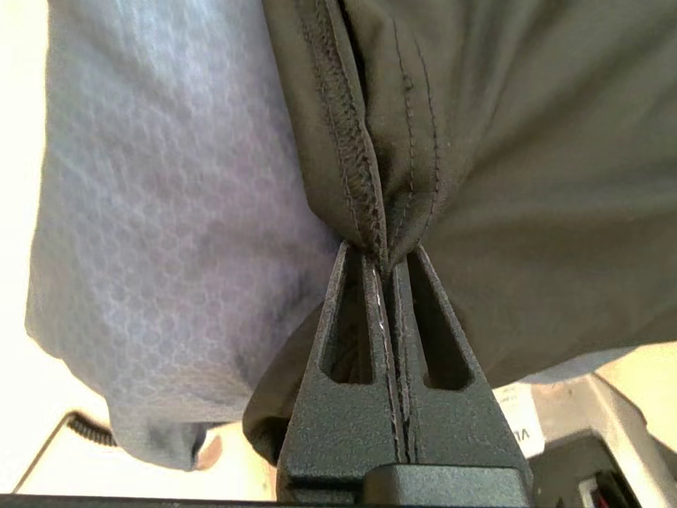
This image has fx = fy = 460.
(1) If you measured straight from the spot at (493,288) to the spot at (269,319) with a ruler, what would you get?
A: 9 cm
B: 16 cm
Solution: A
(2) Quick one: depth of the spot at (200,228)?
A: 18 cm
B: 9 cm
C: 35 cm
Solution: A
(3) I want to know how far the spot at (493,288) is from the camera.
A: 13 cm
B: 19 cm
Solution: B
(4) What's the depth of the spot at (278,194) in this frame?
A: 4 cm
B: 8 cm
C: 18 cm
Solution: C
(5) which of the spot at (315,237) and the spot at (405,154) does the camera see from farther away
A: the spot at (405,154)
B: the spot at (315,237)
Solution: B
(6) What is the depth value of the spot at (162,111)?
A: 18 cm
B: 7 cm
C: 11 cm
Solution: A
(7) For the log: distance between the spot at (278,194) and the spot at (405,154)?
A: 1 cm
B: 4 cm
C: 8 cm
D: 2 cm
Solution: C
